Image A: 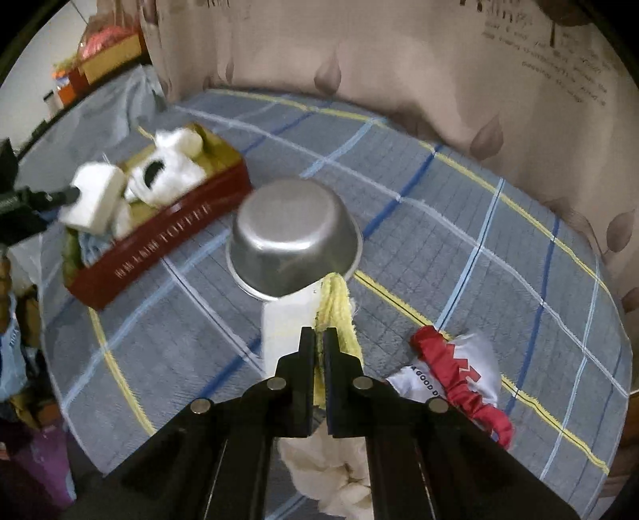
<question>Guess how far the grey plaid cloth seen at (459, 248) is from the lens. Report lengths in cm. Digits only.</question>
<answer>20.5</answer>
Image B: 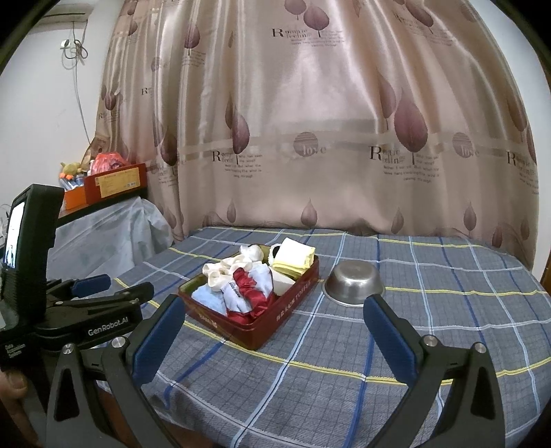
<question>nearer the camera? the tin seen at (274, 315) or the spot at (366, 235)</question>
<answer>tin seen at (274, 315)</answer>
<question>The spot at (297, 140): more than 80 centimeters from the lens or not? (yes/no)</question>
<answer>no</answer>
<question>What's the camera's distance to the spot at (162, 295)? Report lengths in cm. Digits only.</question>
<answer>35.2</answer>
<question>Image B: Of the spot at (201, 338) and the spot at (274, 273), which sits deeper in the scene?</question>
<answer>spot at (274, 273)</answer>
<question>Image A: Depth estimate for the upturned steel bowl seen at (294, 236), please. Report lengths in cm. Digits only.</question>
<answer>17.0</answer>
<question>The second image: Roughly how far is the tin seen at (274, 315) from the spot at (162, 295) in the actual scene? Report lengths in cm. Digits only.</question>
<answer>22.4</answer>
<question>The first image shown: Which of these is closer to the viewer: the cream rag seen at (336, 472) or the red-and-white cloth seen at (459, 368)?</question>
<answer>cream rag</answer>
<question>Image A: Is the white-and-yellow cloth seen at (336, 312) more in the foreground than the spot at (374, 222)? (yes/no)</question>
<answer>yes</answer>
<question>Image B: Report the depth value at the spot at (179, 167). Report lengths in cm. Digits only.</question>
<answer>68.0</answer>
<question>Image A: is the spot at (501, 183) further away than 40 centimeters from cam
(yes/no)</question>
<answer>no</answer>
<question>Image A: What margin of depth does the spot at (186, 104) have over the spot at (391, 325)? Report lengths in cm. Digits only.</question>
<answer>21.4</answer>
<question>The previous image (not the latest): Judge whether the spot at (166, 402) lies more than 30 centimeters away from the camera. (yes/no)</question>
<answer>no</answer>
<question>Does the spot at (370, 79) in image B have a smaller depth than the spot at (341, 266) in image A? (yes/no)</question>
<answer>no</answer>
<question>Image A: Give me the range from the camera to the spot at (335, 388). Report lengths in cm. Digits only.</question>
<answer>8.1</answer>
